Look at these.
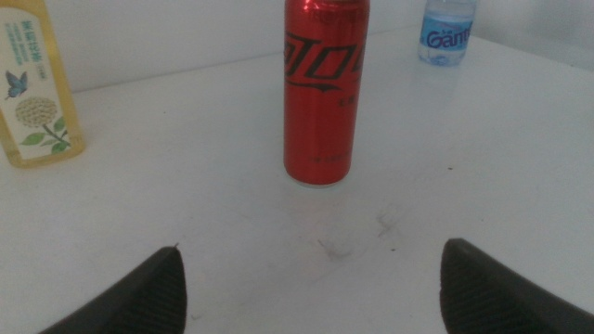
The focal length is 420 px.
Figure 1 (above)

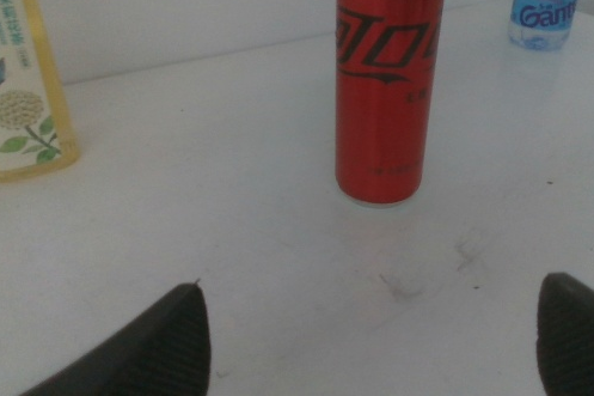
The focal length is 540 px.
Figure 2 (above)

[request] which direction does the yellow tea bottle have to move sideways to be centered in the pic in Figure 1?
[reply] Right.
